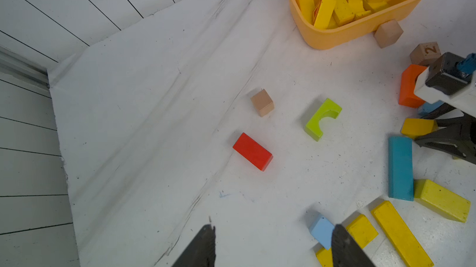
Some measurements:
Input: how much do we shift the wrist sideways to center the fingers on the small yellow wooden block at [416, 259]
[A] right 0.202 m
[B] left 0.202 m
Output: [A]
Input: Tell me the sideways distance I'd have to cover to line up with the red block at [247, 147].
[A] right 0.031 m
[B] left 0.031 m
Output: [B]
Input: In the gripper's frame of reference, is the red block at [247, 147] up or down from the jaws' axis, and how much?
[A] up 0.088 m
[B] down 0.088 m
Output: [B]
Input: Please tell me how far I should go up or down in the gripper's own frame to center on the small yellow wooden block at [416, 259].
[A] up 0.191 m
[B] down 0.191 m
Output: [B]
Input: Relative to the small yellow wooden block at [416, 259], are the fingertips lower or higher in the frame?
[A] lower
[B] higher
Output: [B]
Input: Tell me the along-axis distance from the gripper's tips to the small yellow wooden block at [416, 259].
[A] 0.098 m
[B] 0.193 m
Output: [A]
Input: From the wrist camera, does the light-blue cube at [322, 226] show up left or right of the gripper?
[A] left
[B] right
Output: [B]
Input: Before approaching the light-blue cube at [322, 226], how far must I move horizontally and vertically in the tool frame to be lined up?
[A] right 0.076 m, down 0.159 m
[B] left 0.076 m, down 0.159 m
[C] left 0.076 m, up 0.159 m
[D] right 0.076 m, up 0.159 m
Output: [A]
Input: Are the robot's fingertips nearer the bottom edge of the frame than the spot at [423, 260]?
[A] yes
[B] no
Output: [B]
